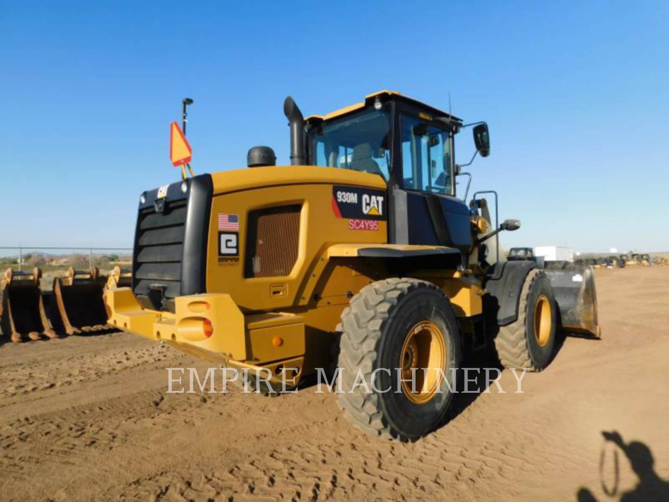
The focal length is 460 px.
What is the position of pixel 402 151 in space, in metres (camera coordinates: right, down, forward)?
(0.70, -1.02, 4.75)

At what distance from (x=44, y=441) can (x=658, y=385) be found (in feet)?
20.3

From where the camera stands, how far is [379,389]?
346cm

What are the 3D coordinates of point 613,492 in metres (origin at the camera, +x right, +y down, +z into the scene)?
(1.82, 1.58, 3.03)

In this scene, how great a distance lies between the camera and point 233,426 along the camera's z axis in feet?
13.5

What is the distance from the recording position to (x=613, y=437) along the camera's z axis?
387 cm

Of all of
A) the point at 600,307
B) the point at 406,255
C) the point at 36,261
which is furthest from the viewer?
the point at 36,261

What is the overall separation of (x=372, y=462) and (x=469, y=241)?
308cm

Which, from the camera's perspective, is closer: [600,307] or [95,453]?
[95,453]

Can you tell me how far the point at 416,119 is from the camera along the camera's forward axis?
5000 mm

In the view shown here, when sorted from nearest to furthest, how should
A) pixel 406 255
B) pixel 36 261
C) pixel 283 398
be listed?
pixel 406 255 < pixel 283 398 < pixel 36 261

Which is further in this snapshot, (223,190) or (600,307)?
(600,307)

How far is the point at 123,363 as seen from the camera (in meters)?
6.50

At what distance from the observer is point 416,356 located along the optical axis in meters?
4.22

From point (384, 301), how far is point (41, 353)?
20.4 feet

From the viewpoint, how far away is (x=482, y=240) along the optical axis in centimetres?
621

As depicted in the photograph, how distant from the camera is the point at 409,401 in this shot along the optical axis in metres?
3.74

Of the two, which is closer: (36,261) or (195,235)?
(195,235)

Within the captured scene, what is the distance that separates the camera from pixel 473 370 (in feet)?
19.4

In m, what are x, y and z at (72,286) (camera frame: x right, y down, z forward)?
(-5.19, 0.70, 9.16)

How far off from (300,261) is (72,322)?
23.4 feet

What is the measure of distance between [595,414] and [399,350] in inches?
87.1

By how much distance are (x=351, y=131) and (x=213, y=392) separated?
3.23 meters
